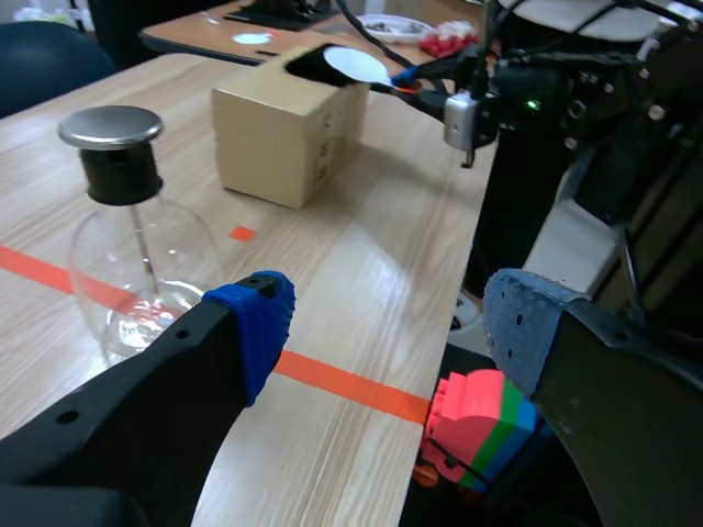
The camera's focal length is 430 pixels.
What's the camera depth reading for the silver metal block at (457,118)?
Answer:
Approx. 35.4 centimeters.
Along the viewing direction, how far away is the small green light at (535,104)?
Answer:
Approx. 38.4 centimeters.
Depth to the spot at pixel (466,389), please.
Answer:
Approx. 25.7 centimeters.
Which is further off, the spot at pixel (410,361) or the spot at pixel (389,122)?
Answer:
The spot at pixel (389,122).
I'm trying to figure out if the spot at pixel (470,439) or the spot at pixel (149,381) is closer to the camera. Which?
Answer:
The spot at pixel (149,381).
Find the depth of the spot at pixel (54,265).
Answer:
Approx. 35.8 centimeters.
